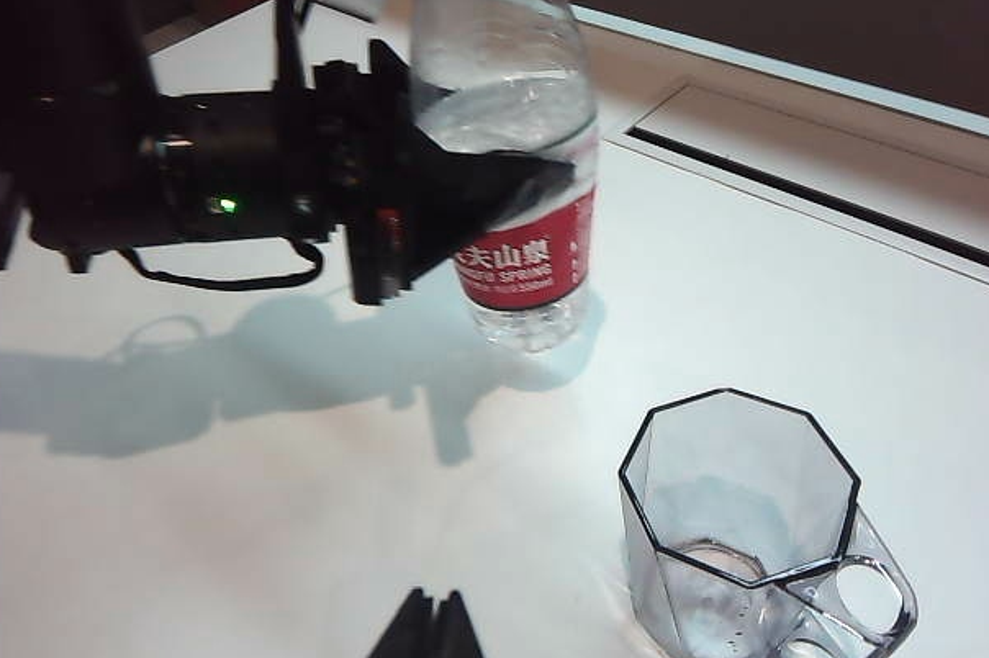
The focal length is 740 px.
Q: How far does the arm still need to advance before the fingertips are even with the mug?
[A] 52.1 centimetres
[B] 26.2 centimetres
[C] 18.6 centimetres
[D] 37.0 centimetres
A: [C] 18.6 centimetres
Q: Where is the mug left-right relative to the gripper fingers, and how far?
[A] left by 11.5 centimetres
[B] right by 11.5 centimetres
A: [B] right by 11.5 centimetres
